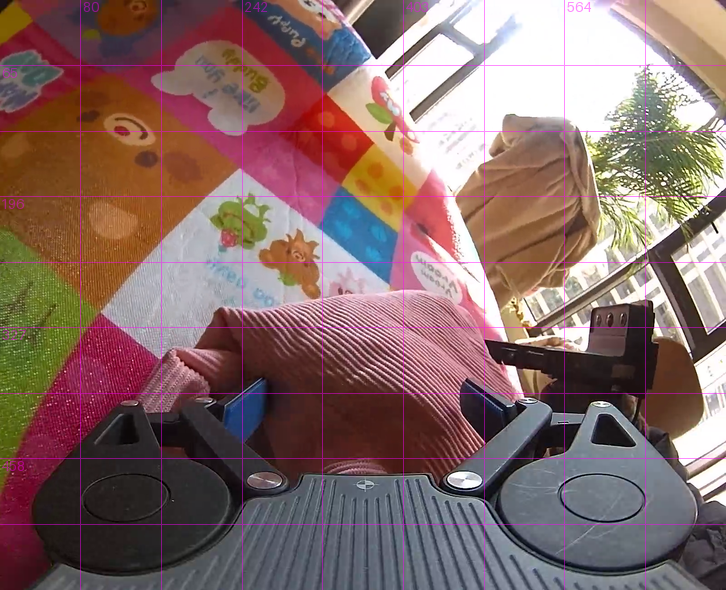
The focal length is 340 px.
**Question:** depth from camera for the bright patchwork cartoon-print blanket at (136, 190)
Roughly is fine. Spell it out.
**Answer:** eighteen centimetres

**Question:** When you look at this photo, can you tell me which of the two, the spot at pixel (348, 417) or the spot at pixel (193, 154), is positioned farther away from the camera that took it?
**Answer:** the spot at pixel (193, 154)

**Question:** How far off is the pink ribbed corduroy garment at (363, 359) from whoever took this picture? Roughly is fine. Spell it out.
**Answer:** fourteen centimetres

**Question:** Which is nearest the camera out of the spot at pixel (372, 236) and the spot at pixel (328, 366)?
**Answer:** the spot at pixel (328, 366)

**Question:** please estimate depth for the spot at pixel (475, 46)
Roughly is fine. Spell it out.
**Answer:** two hundred ten centimetres

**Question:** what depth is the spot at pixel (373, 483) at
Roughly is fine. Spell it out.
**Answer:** six centimetres

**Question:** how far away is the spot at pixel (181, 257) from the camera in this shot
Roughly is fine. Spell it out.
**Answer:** nineteen centimetres

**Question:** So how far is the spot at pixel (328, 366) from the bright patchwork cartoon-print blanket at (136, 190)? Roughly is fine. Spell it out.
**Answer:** eighteen centimetres

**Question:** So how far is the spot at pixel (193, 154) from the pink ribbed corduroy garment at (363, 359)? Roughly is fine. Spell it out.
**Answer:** twenty-three centimetres

